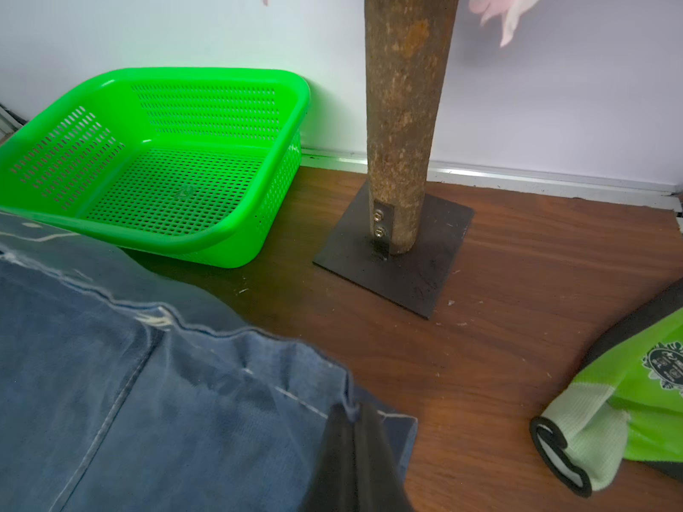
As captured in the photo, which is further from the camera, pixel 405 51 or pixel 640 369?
pixel 640 369

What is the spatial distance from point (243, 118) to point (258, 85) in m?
0.060

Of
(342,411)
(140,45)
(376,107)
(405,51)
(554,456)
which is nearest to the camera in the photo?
(342,411)

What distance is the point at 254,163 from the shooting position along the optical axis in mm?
425

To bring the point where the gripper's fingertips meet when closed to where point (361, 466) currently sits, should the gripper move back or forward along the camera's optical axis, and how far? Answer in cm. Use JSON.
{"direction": "back", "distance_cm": 2.7}

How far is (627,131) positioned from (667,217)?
0.331 ft

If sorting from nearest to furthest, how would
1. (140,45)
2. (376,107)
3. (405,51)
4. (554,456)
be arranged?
(405,51), (376,107), (554,456), (140,45)

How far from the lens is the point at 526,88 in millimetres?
301

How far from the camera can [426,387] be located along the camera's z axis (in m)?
0.258

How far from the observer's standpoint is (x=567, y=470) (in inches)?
8.06

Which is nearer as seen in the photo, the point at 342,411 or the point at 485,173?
the point at 342,411

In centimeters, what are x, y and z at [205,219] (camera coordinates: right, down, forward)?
(-18.5, -4.6, 38.4)

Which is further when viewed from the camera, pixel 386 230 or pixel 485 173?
pixel 485 173

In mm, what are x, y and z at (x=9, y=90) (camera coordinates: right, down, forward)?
(-601, -279, 496)

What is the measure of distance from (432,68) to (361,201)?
21.3 cm

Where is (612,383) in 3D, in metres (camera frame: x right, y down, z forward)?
(0.202, 0.089, 0.222)

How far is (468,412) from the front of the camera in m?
0.245

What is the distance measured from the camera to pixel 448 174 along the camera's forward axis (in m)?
0.393

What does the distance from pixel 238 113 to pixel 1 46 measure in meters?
0.399

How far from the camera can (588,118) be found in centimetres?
31.0

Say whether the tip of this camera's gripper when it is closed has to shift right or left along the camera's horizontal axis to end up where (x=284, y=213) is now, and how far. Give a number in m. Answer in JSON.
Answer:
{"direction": "left", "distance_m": 0.072}

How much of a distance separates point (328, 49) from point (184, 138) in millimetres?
284

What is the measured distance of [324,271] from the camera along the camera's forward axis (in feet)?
1.070

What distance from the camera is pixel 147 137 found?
0.474m

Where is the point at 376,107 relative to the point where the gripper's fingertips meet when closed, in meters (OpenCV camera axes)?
(0.025, -0.138, 0.088)

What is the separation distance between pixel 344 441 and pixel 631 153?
1.420 feet

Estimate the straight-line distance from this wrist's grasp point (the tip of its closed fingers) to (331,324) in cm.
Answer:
20.0
